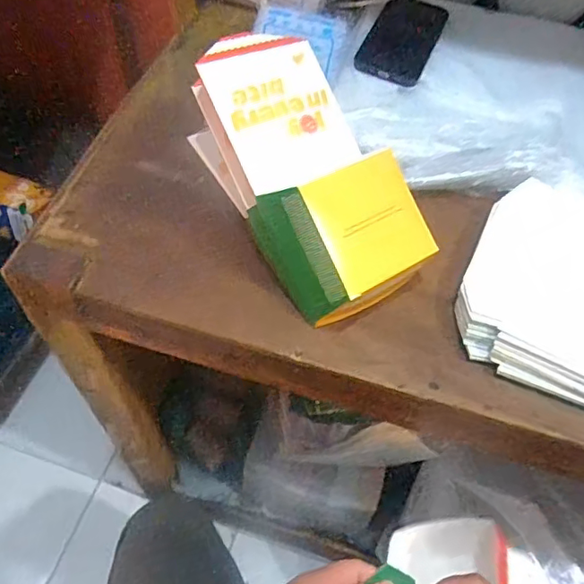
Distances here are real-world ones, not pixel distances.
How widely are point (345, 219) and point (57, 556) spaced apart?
96.1 cm

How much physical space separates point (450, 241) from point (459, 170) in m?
0.07

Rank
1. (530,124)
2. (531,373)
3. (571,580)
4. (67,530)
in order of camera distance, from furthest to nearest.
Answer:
(67,530) > (571,580) > (530,124) > (531,373)

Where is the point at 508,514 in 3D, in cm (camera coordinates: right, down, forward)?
(29.9, 30.8, 76.9)

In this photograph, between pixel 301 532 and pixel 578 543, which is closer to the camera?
pixel 578 543

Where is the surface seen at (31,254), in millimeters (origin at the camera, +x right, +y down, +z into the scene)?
(-220, -31, 469)

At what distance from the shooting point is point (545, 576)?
740mm

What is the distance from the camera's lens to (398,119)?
0.55 m

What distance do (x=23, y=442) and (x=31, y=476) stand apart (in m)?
0.07

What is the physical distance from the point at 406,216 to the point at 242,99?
0.15m

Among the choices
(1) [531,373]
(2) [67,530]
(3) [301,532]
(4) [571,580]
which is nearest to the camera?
(1) [531,373]

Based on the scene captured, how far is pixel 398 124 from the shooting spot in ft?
1.79

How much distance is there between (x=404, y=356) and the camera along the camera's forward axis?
1.457ft

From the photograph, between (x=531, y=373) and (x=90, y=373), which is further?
(x=90, y=373)

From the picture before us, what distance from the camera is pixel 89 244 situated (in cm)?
47.1

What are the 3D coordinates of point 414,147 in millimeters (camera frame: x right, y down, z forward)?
(115, -136, 523)

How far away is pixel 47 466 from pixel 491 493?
0.84 meters

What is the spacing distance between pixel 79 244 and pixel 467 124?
15.07 inches

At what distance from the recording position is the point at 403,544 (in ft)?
1.79

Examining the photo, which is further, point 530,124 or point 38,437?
point 38,437

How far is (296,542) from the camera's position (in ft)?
3.22

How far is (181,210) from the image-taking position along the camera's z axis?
19.95 inches

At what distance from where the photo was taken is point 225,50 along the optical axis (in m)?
0.44
